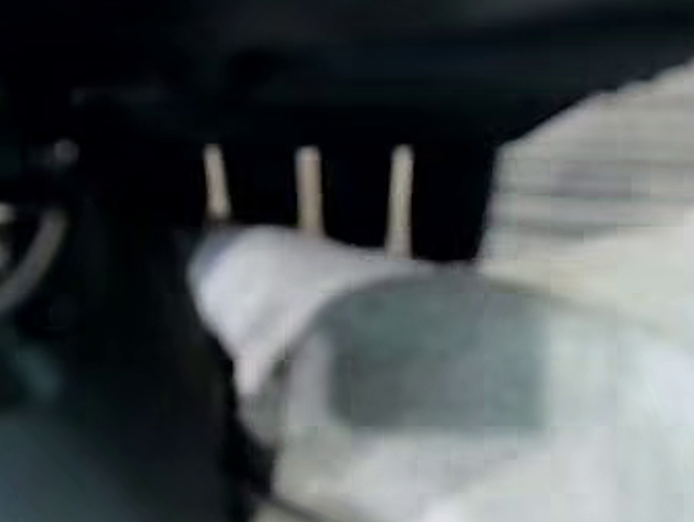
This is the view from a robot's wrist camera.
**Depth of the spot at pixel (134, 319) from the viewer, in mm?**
Roughly 69 mm.

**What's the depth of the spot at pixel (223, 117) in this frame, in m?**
About 0.071 m from the camera.

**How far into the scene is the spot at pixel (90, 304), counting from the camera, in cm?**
Estimated at 6.4 cm.

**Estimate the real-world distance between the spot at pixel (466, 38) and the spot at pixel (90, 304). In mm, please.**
~44 mm

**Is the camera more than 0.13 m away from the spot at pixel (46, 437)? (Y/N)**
N

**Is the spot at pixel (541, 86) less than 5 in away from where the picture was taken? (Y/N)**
Y

